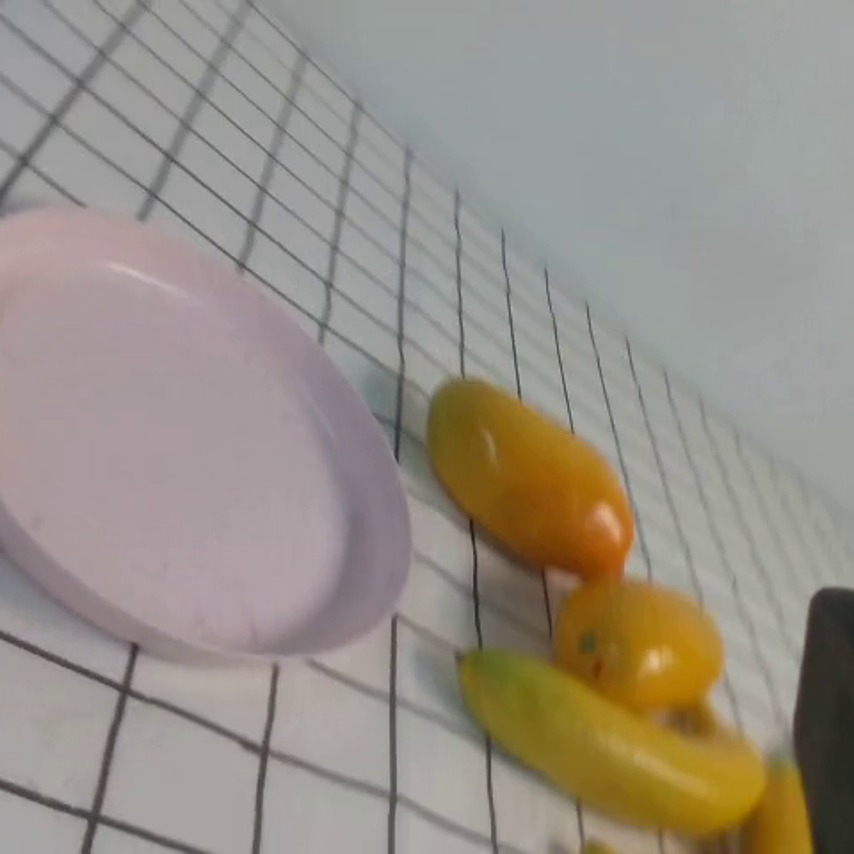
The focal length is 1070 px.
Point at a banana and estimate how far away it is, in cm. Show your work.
Location: (605, 748)
Opposite edges: (580, 800), (617, 707)
Apparent span = sqrt((617 - 580)^2 + (800 - 707)^2) = 100 px
True span: about 3.7 cm
Distance from the camera = focal length * true span / apparent span = 1070 * 3.7 / 100 = 39.6 cm
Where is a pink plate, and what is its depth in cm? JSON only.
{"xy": [153, 447], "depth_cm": 36.6}
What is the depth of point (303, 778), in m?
0.326
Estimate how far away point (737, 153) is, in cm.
77.1
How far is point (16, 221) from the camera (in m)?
0.355
